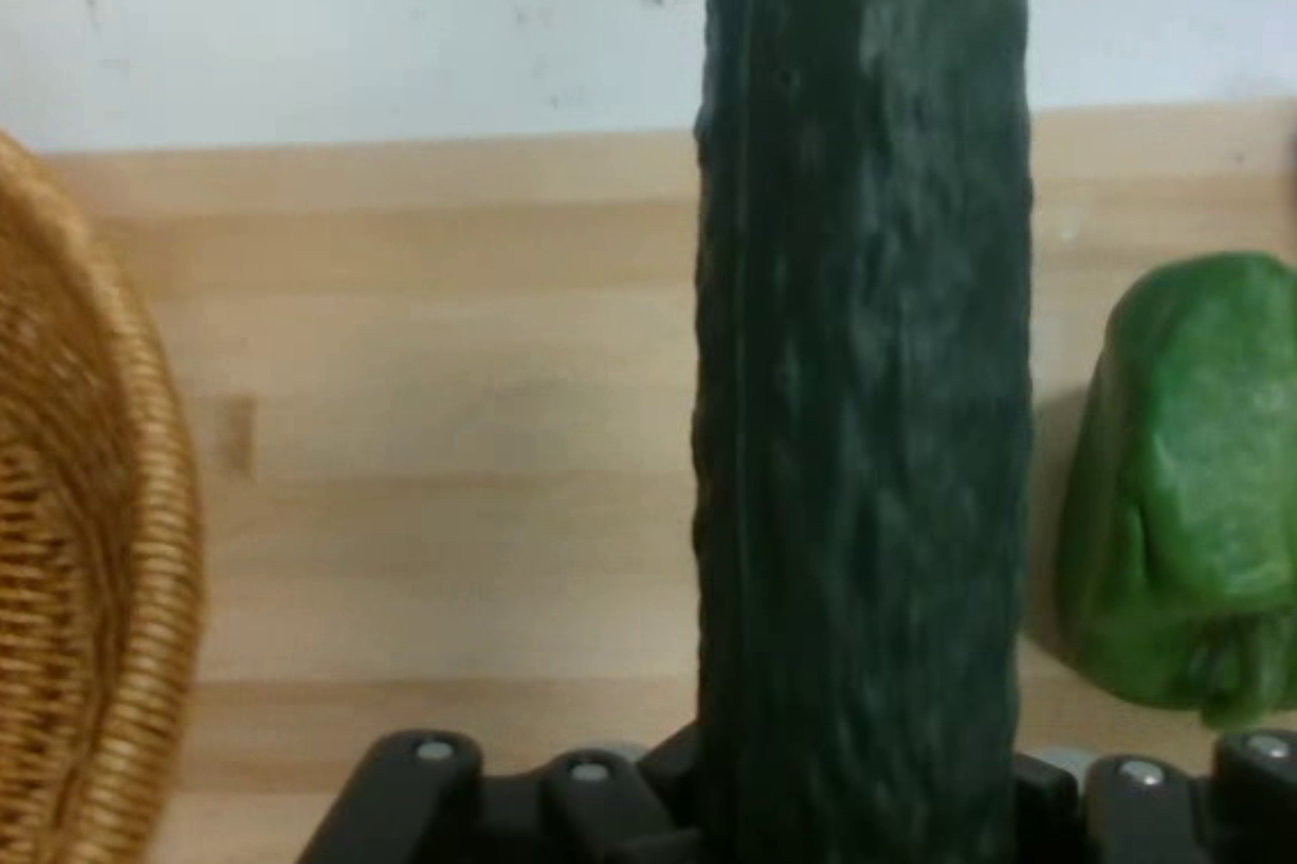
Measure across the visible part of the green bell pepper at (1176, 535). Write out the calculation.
Physical size ≈ 8.6 cm
Endpoints: (1176, 263), (1176, 710)
Apparent size = 710 - 263 = 447 px
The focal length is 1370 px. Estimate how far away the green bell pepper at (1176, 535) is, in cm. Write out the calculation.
Depth = focal length · physical size / apparent size = 1370 · 8.6 / 447 = 26.4 cm
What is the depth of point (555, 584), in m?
0.307
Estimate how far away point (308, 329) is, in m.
0.334
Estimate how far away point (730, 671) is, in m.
0.123
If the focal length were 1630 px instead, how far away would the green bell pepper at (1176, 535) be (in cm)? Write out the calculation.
Depth = focal length · physical size / apparent size = 1630 · 8.6 / 447 = 31.4 cm
